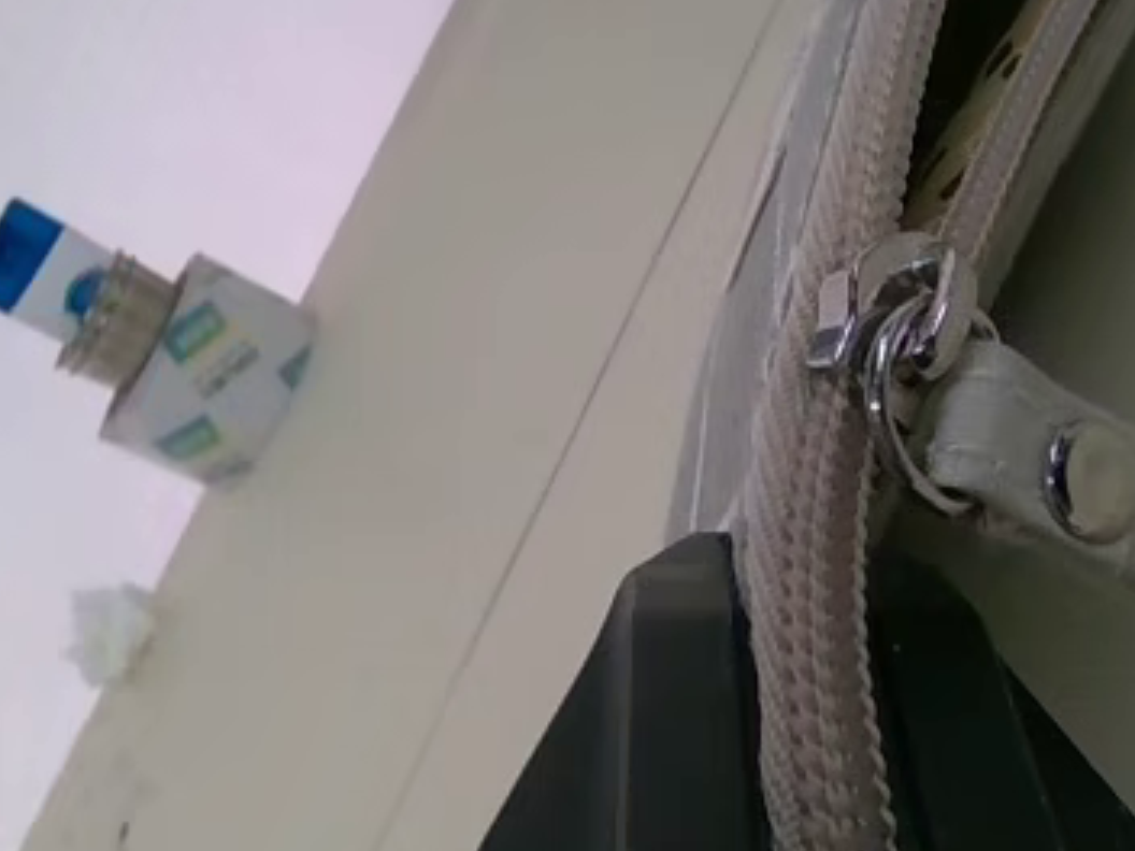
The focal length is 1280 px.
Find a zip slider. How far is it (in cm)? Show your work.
Position in the image: (898, 314)
Edge pixels: (886, 464), (912, 234)
Size in pixels = sqrt((912 - 886)^2 + (464 - 234)^2) = 231 px
Physical size: about 1.4 cm
Distance = focal length * physical size / size in pixels = 1280 * 1.4 / 231 = 7.8 cm
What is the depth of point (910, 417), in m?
0.072
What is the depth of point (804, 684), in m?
0.068
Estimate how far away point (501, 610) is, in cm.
27.3
